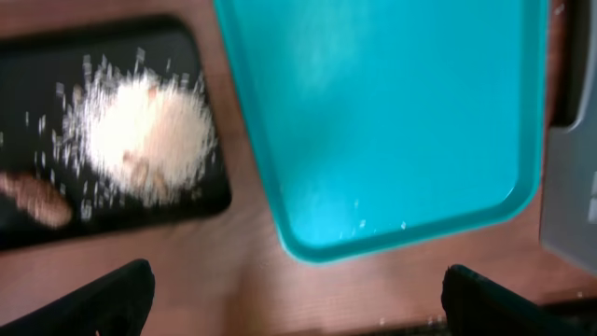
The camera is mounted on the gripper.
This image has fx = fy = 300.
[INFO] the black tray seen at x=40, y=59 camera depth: 27.4 centimeters
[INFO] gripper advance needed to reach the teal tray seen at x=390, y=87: 24.6 centimeters
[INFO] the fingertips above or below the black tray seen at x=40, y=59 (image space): below
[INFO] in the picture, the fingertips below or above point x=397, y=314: above
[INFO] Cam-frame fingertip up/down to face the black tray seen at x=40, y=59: up
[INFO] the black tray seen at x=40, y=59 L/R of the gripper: left
